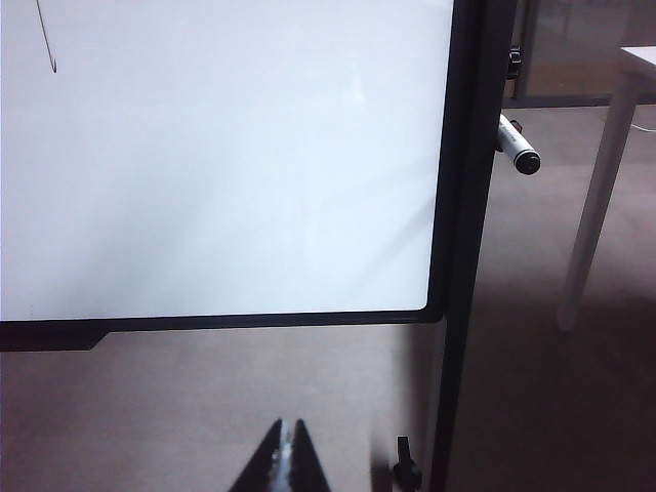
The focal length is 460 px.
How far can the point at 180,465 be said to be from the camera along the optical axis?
1097 mm

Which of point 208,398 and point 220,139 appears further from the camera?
point 208,398

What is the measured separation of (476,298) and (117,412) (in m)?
1.121

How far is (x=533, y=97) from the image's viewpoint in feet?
10.350

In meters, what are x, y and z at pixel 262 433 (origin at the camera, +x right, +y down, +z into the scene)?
(-0.176, 0.468, 1.161)

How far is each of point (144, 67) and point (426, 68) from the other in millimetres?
200

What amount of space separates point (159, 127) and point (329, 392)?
103.3 cm

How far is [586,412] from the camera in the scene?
3.795 ft

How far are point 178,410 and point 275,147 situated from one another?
107.1 cm

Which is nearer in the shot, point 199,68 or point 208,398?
point 199,68

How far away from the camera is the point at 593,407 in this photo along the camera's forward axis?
1167 mm

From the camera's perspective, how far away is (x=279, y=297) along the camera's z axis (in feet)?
1.465

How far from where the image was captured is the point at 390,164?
0.372 m

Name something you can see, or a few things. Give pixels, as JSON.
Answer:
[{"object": "slim white marker pen", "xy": [518, 147]}]

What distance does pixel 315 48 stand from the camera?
0.324m

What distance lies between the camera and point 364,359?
1.353 metres

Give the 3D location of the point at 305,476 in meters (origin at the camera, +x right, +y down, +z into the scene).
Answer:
(-0.005, 0.039, 0.079)

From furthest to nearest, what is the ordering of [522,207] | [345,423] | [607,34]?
1. [607,34]
2. [522,207]
3. [345,423]
